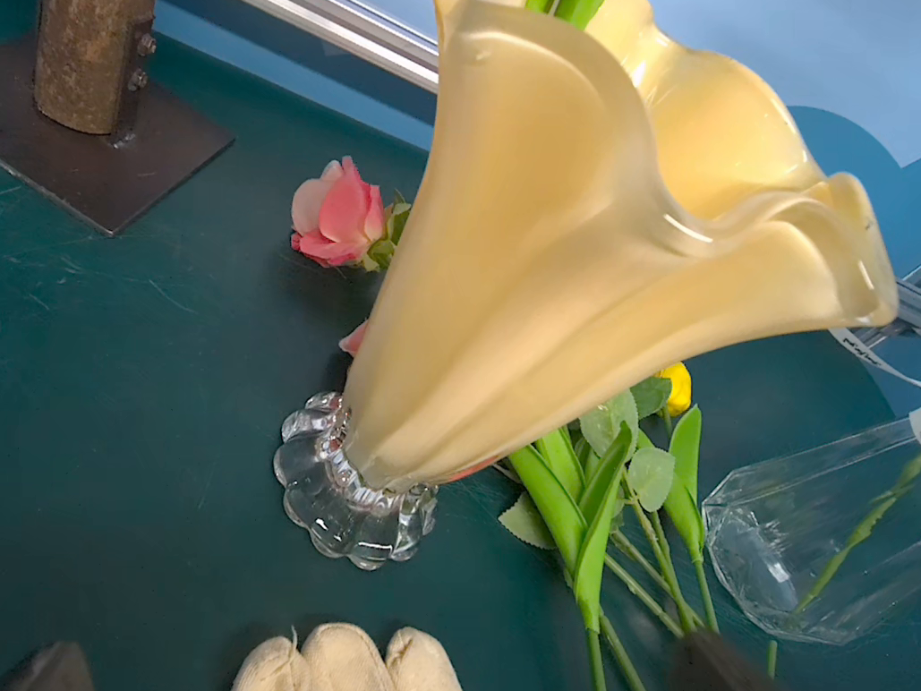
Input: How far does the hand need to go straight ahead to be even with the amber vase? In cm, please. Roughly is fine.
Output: 8
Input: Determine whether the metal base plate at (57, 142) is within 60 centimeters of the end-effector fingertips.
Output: Yes
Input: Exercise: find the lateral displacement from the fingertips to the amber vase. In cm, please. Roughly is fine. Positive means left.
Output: -4
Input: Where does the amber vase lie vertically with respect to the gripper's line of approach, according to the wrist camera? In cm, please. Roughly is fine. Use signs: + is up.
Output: 3
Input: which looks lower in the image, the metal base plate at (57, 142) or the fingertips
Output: The fingertips
